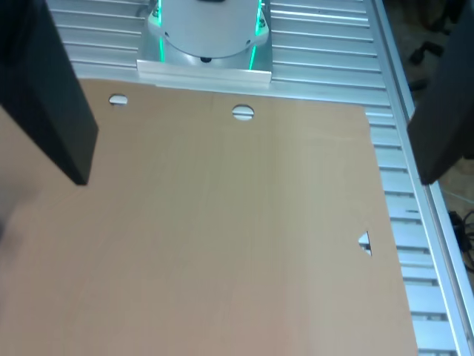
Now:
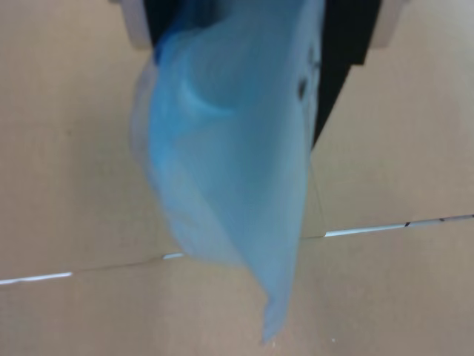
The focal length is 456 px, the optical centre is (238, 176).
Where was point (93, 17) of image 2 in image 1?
[71, 296]
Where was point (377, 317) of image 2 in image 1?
out of view
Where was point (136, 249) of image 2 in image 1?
out of view
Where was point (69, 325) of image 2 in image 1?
out of view
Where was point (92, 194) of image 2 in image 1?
out of view
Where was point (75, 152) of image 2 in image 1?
out of view
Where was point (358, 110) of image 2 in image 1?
out of view
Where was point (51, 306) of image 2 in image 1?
out of view
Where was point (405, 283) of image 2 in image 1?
out of view
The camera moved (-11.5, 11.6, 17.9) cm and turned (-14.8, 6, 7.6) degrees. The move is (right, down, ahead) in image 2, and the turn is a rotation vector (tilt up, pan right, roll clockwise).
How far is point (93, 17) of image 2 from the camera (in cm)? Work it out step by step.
In image 1: (71, 296)
Lens distortion: small
Corrected for the turn = (71, 296) rotated by (14.8, -6, -7.6) degrees = (32, 202)
Shift in y = 202 - 17 = 185 px
Pixels from centre = 202 - 176 = 26 px
Depth = (focal length · move down - pixels from centre · move ahead) / shift = (456 · 11.6 - 26 · 17.9) / 185 = (5289.6 - 465.4) / 185 = 4824.2 / 185 = 26.1 cm
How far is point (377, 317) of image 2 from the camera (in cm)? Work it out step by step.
In image 1: out of view, so can't triangulate
Estimated depth ≈ 22.1 cm
